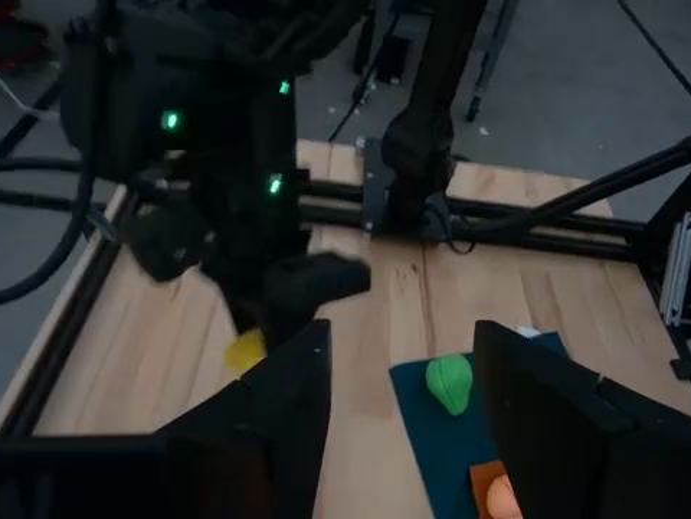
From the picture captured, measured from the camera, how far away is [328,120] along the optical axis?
2331 mm

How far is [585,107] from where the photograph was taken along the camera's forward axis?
270.5cm

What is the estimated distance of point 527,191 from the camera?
768 mm

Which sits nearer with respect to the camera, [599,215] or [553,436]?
[553,436]

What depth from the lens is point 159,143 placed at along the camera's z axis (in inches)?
9.35

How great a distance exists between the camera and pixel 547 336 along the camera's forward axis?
1.886ft

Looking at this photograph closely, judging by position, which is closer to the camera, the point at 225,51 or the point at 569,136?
the point at 225,51

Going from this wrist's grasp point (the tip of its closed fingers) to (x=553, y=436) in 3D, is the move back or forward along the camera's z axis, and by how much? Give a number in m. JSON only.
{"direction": "back", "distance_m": 0.039}

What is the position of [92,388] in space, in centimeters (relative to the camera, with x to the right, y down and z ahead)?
(-25.4, 13.0, 47.4)

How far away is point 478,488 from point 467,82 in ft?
8.684

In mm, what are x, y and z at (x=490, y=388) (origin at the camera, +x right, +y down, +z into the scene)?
(30, 26, 94)

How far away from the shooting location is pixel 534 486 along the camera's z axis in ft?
0.252

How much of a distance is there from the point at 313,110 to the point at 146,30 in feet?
7.379

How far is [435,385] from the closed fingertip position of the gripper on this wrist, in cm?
40.2

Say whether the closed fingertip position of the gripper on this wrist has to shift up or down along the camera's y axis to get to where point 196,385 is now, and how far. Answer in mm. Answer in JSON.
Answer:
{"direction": "down", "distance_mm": 111}

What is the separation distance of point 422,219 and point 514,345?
0.574m

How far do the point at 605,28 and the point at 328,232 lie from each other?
13.181 feet

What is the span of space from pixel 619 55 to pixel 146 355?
3.855m

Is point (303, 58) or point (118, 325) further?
point (118, 325)

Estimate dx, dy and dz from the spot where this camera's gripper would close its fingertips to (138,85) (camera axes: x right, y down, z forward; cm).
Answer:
(-11.2, -10.2, 11.5)

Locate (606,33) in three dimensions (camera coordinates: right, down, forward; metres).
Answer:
(2.016, -1.740, 3.504)

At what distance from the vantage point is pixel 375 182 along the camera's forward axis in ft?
2.295

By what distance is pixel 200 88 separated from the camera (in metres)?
0.240

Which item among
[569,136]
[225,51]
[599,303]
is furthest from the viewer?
[569,136]

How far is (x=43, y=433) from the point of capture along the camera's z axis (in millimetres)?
463

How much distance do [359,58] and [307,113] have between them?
482 millimetres

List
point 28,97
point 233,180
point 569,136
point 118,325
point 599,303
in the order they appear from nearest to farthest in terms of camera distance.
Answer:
point 233,180
point 118,325
point 599,303
point 28,97
point 569,136
